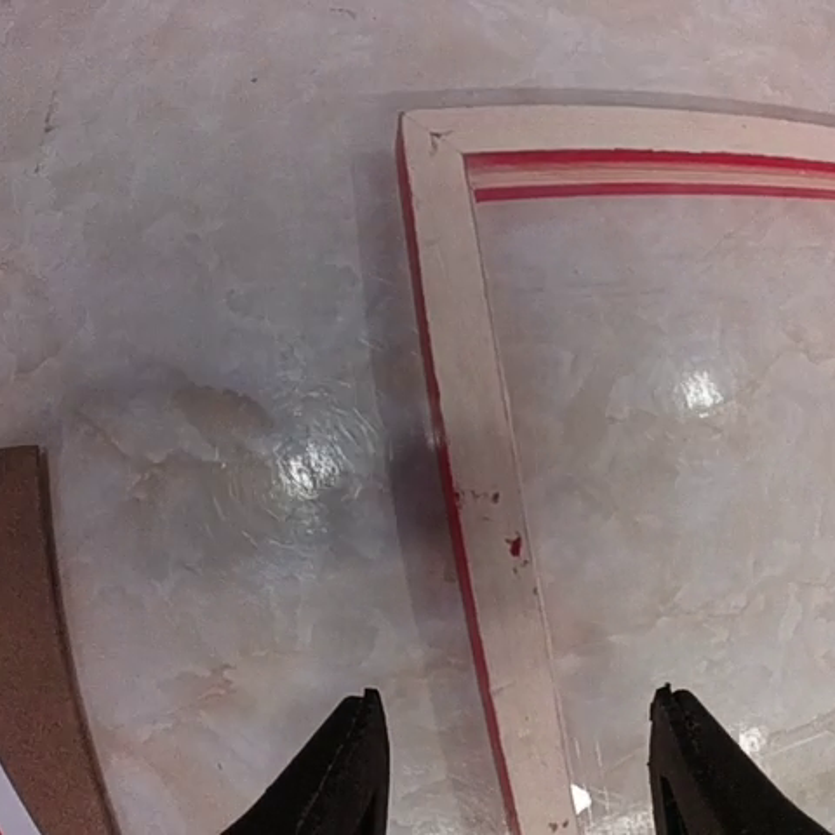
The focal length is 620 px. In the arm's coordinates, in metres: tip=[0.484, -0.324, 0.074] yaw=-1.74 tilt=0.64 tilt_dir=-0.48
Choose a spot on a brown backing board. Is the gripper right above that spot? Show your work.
Brown backing board: pixel (11, 656)
Spot straight below the gripper: (474, 663)
Offset right in the image ≈ -0.129 m
Offset up in the image ≈ -0.007 m
Image right, in the arm's axes = (cos(yaw), sin(yaw)) = (cos(-1.74), sin(-1.74)) = (-0.168, -0.986)
Image up, in the arm's axes = (-sin(yaw), cos(yaw)) = (0.986, -0.168)
Move = offset right × image right + offset up × image up = -0.129 × (-0.168, -0.986) + (-0.007) × (0.986, -0.168) = (0.015, 0.128) m
Goal = tip + move = (0.484, -0.324) + (0.015, 0.128) = (0.499, -0.196) m
Length of the move = √(0.015² + 0.128²) = 0.129 m
Lined up (within 0.02 m)? 0.129 ≥ 0.02, so no
